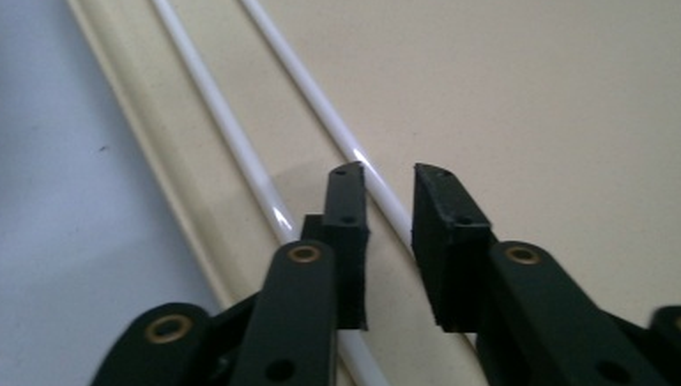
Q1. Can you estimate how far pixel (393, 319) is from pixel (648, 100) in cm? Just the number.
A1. 18.4

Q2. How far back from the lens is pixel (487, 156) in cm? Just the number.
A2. 14.9

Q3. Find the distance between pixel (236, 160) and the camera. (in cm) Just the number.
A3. 12.1

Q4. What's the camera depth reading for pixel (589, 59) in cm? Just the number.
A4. 19.2

